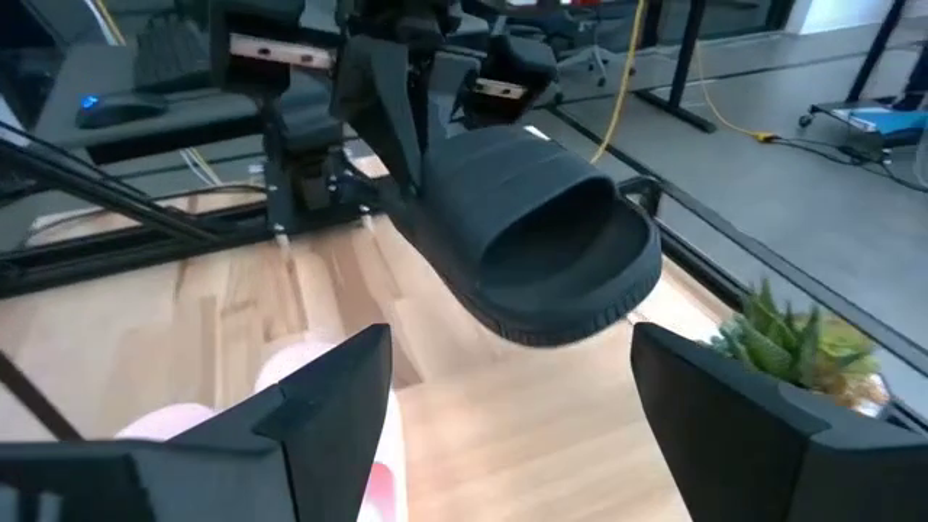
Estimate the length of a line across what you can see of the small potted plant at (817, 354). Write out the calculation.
Actual size ≈ 11.9 cm
Edges: (740, 315), (886, 389)
Apparent size = √((886 − 740)² + (389 − 315)²) = 164 px
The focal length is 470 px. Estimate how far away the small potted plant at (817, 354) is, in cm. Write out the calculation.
Distance = focal length × actual size ÷ apparent size = 470 × 11.9 ÷ 164 = 34.1 cm
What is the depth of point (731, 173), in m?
2.645
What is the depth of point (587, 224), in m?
0.197
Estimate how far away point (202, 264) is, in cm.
56.4
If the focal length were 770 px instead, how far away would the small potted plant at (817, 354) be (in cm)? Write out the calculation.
Distance = focal length × actual size ÷ apparent size = 770 × 11.9 ÷ 164 = 55.9 cm
